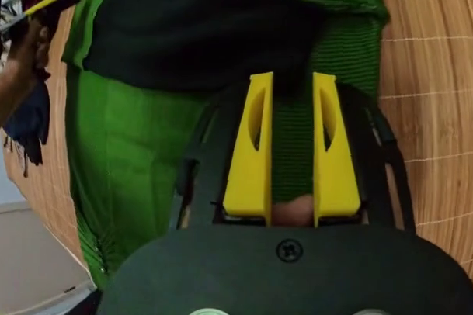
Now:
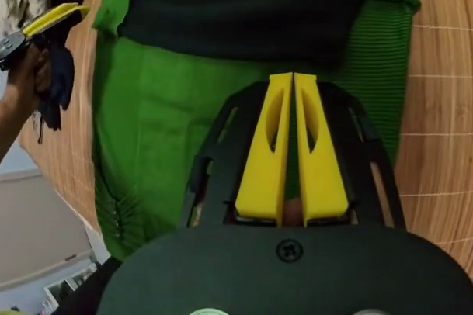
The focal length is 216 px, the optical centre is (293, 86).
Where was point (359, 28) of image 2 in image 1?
[321, 49]
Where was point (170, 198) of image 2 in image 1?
[144, 236]
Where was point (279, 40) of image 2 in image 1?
[235, 69]
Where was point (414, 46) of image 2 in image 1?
[385, 63]
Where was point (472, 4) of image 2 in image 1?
[449, 8]
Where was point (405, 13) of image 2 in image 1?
[371, 27]
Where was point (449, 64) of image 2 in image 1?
[427, 79]
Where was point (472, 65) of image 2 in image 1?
[454, 78]
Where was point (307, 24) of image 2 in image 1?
[263, 49]
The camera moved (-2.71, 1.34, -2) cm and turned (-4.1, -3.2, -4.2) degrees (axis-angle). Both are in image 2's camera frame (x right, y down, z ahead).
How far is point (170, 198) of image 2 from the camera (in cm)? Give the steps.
In image 1: (144, 236)
Lens distortion: too large to triangulate
Depth ≈ 24.2 cm
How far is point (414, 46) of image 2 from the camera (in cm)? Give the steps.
In image 1: (385, 63)
Lens distortion: too large to triangulate
Depth ≈ 19.4 cm
